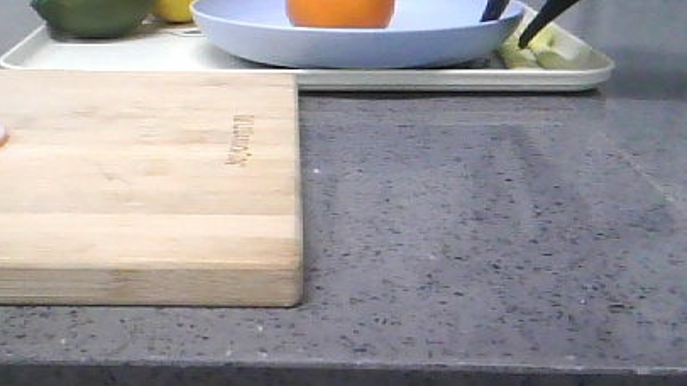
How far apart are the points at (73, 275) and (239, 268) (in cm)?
5.3
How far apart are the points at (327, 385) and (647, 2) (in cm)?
73.0
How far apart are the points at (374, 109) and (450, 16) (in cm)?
17.7
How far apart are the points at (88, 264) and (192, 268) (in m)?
0.03
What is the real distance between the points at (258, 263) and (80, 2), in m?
0.39
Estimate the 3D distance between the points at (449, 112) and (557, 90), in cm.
6.5
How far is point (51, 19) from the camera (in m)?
0.60
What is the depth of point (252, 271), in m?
0.27
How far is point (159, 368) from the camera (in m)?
0.24
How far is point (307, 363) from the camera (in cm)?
24.6
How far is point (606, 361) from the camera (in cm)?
24.5
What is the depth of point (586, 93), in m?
0.50
